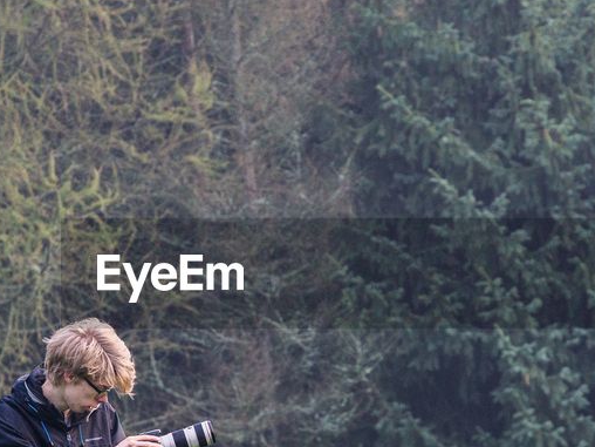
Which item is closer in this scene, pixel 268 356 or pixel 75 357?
pixel 75 357

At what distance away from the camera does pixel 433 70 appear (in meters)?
23.7

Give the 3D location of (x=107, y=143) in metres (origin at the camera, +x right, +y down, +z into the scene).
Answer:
(-2.36, -0.99, 22.79)

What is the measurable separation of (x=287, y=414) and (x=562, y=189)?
4.36 m

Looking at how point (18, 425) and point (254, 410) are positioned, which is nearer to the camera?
point (18, 425)

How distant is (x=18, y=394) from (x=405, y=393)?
1886cm

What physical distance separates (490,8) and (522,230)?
9.58 feet

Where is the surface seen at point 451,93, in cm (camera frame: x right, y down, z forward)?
(196, -166, 2346)

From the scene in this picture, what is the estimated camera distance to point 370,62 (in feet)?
80.1

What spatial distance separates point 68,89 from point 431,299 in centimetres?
521

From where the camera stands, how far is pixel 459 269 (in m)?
22.8

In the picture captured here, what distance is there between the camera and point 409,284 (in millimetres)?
23278

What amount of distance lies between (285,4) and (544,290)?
16.9ft

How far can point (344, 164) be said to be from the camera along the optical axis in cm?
2402

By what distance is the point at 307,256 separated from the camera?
23.2 meters

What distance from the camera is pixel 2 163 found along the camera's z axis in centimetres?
2127

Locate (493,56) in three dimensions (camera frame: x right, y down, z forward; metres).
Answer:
(2.50, -2.12, 23.46)

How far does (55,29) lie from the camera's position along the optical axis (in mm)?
22569

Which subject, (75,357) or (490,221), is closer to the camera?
(75,357)

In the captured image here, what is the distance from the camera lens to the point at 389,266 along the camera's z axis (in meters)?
23.0

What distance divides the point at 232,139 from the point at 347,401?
12.2 ft
